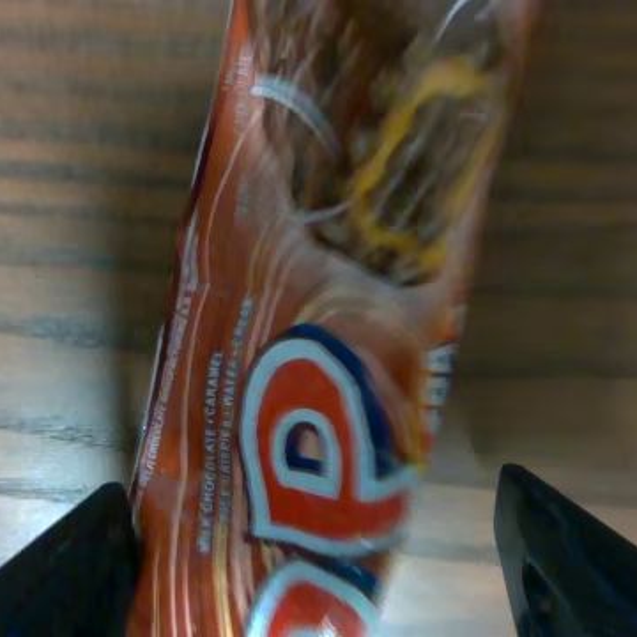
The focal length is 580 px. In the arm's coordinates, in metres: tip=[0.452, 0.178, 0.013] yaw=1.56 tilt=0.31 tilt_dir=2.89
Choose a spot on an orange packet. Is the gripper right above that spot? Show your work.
Orange packet: pixel (368, 82)
Spot straight below the gripper: (298, 526)
Gap right in the image ≈ 0.010 m
Gap up in the image ≈ 0.069 m
Image right, in the arm's axes = (cos(yaw), sin(yaw)) = (cos(1.56), sin(1.56)) = (0.011, 1.000)
Image up, in the arm's axes = (-sin(yaw), cos(yaw)) = (-1.000, 0.011)
Move = gap right * image right + gap up * image up = 0.010 * (0.011, 1.000) + 0.069 * (-1.000, 0.011) = (-0.069, 0.011) m
Target = tip + move = (0.452, 0.178) + (-0.069, 0.011) = (0.383, 0.189) m
Distance to move = sqrt((-0.069)^2 + 0.011^2) = 0.070 m
Lined up (within 0.02 m)? 0.070 >= 0.02, so no
